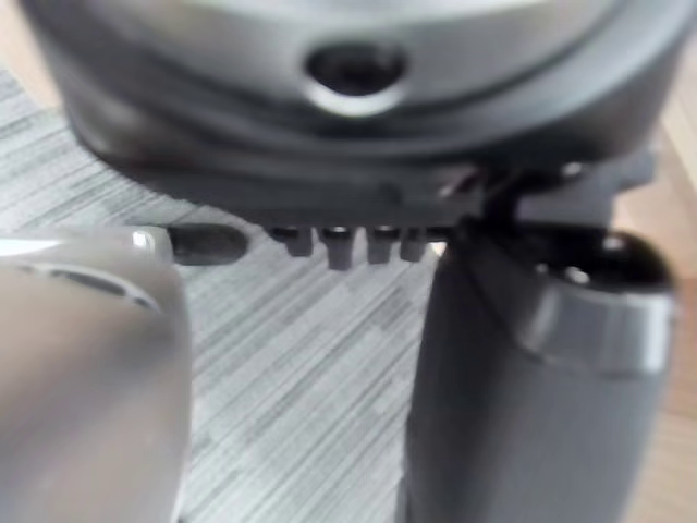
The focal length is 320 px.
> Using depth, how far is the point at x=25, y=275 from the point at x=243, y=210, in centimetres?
14.6 centimetres
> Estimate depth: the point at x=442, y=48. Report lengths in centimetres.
4.8 centimetres
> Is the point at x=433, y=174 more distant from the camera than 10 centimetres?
no
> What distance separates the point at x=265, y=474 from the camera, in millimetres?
564 millimetres
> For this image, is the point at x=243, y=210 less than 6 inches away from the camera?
yes
